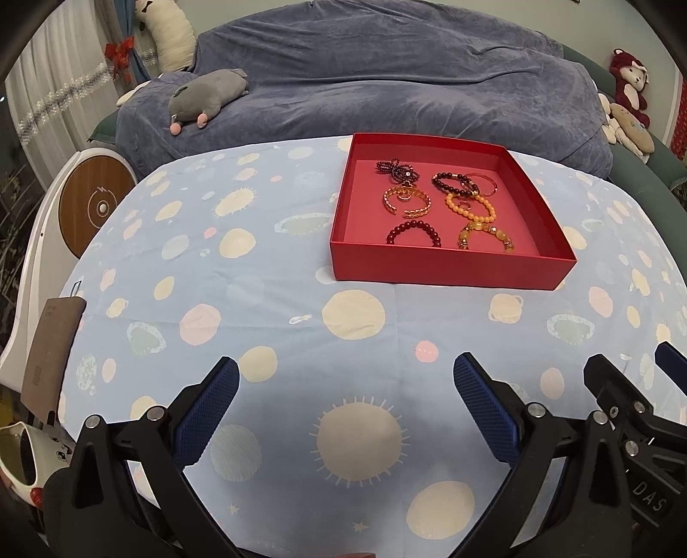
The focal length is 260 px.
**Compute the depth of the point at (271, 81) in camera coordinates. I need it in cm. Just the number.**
100.8

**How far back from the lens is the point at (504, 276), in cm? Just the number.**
21.4

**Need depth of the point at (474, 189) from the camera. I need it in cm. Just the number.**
31.5

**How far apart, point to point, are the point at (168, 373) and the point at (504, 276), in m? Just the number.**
0.329

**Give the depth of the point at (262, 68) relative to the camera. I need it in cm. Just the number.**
98.3

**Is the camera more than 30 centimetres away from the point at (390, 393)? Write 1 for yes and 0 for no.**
0

